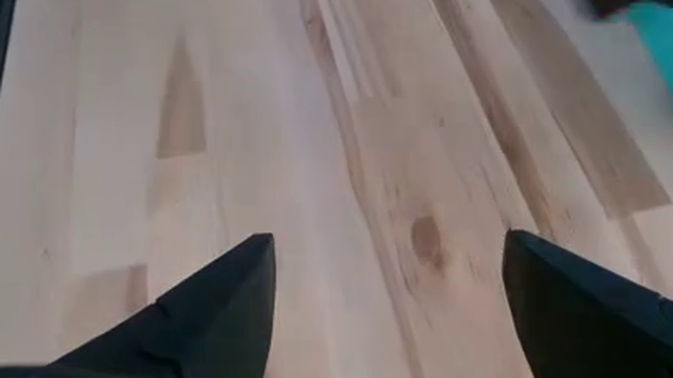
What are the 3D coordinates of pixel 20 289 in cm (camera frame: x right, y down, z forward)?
(-16.9, 5.4, 29.2)

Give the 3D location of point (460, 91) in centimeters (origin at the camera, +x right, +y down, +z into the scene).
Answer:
(8.5, -6.7, 36.3)

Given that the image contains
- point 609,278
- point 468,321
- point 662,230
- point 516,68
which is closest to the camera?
point 609,278

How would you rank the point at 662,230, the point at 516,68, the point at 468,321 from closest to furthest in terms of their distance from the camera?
1. the point at 468,321
2. the point at 662,230
3. the point at 516,68

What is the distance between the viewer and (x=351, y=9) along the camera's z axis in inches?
15.90

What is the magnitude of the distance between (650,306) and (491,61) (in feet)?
1.081

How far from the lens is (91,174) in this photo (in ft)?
1.079

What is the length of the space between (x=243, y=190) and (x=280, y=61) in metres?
0.106

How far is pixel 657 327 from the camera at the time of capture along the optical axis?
6.6 cm

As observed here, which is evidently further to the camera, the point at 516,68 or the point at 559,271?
the point at 516,68

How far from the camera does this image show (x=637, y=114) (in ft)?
1.155

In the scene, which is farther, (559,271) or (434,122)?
(434,122)

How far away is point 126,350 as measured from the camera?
6.3 cm

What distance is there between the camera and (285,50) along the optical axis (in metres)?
0.381

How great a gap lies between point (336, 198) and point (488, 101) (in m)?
0.127

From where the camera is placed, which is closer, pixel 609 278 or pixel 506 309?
pixel 609 278

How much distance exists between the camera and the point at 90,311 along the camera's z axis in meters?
0.286

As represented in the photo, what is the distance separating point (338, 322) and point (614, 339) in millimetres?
221

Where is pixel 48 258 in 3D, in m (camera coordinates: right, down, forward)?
(-0.159, 0.038, 0.302)

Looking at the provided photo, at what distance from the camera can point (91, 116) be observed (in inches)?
13.84

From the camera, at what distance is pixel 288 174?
328 millimetres

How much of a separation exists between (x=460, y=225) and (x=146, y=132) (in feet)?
0.671

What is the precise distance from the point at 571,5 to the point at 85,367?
0.438 meters
